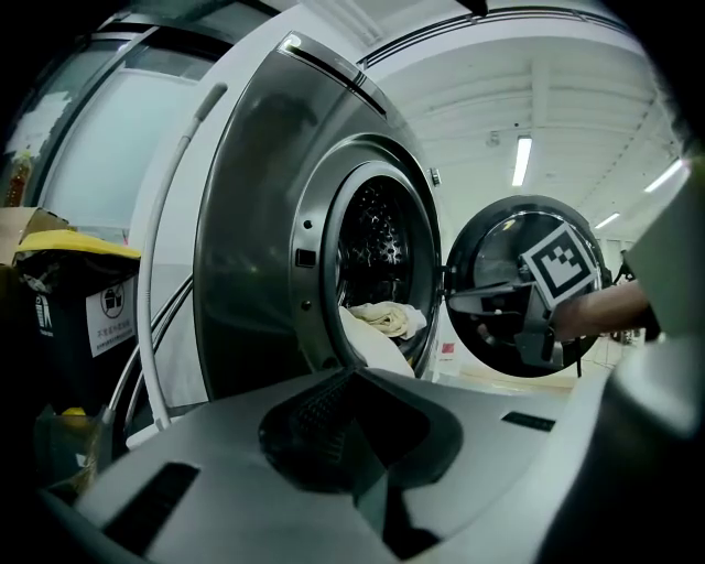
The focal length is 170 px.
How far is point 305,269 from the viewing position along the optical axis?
0.464 ft

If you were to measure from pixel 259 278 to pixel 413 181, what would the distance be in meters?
0.376

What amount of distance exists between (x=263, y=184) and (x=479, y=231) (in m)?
0.491

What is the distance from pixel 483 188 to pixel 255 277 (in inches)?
180.38

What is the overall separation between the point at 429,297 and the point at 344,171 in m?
0.395

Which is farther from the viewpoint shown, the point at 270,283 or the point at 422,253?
the point at 422,253

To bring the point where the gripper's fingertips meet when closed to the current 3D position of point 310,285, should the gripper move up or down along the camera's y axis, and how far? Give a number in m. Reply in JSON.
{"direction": "up", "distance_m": 0.053}

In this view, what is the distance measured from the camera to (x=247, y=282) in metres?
0.104

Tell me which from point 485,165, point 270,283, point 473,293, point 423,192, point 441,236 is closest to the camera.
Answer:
point 270,283

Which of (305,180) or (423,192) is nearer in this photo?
(305,180)

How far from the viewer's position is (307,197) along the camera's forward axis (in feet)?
0.451

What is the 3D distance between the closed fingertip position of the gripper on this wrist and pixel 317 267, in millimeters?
90

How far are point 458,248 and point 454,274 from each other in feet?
0.250

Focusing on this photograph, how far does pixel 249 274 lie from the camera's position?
0.105 m

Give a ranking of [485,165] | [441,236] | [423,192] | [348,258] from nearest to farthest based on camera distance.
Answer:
[423,192], [441,236], [348,258], [485,165]

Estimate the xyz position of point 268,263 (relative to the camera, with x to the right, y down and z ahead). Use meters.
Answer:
(-0.060, -0.016, 0.114)

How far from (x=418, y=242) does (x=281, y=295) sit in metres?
0.440

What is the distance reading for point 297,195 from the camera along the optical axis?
12.7 cm

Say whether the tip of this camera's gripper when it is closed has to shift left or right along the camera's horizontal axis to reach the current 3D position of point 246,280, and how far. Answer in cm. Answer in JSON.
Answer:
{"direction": "left", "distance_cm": 7.9}

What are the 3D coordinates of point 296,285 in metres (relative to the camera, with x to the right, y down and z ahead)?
(-0.044, 0.000, 0.135)

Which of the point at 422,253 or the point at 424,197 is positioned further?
the point at 422,253

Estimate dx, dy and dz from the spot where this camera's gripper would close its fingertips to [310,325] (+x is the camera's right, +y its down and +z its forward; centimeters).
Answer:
(-4.4, -1.8, 3.6)

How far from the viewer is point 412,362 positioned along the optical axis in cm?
35.7

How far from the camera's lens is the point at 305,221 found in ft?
0.463

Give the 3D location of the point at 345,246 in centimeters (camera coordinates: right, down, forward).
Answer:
(-2.1, -17.8, 73.0)

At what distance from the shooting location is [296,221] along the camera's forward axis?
13.1 centimetres

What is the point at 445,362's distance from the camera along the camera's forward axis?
77.3 cm
